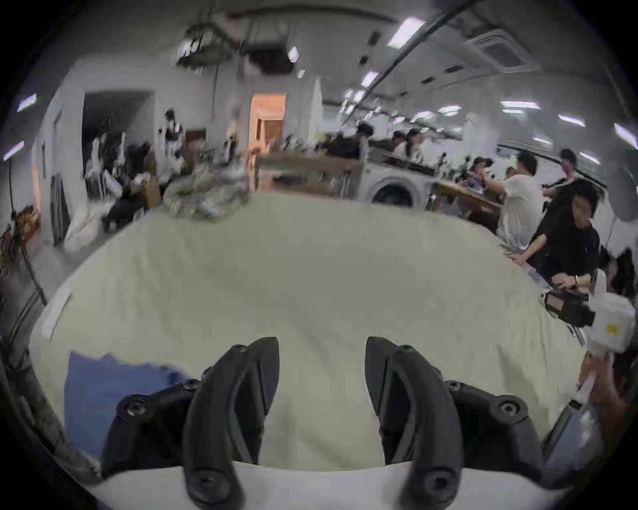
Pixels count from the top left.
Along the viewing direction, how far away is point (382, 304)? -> About 34.7 centimeters from the camera.
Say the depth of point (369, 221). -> Depth: 71.5 centimeters.
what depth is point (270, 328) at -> It's 27.8 centimeters away.
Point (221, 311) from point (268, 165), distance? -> Around 143.2 centimeters, point to point.
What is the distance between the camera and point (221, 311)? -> It's about 28.6 centimeters away.
